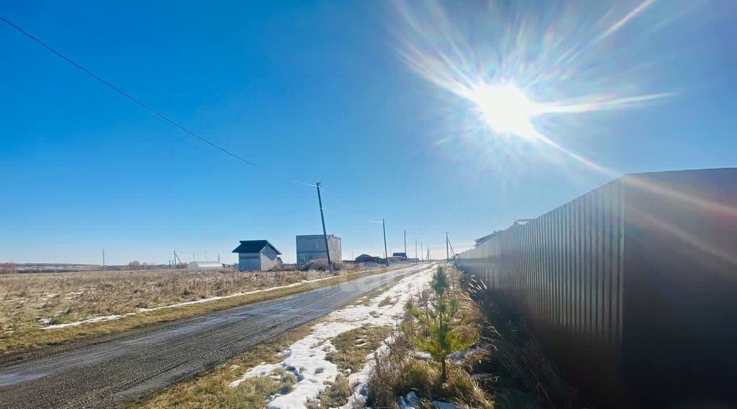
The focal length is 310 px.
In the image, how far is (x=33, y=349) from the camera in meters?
7.87

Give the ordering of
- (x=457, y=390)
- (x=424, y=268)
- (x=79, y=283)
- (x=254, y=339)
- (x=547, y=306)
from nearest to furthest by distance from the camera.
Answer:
1. (x=457, y=390)
2. (x=547, y=306)
3. (x=254, y=339)
4. (x=79, y=283)
5. (x=424, y=268)

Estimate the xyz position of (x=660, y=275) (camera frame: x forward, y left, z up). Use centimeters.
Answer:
(305, -286, -69)

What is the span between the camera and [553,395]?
4.07 meters

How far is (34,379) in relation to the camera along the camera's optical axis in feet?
19.0

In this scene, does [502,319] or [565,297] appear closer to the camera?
[565,297]

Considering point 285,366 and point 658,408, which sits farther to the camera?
point 285,366

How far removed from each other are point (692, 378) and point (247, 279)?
27582 millimetres

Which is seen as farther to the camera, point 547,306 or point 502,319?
point 502,319

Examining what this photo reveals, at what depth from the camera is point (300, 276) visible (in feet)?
102

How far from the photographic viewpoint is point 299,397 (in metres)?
4.61

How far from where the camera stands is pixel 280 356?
6734 mm

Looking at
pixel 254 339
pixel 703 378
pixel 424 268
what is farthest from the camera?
pixel 424 268

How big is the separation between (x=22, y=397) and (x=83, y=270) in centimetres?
10102

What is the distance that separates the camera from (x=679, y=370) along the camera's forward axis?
300 centimetres

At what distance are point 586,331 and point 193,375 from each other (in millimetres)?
6468

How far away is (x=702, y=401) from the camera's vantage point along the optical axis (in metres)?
2.92

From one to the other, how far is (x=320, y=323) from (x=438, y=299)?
219 inches

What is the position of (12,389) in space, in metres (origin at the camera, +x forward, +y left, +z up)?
(5.34, 6.10, -3.17)

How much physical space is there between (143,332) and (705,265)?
12652 mm

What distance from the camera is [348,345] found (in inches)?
288

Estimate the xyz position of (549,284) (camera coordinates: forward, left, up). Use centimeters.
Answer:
(573, -333, -147)

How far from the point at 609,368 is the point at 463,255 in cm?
3069
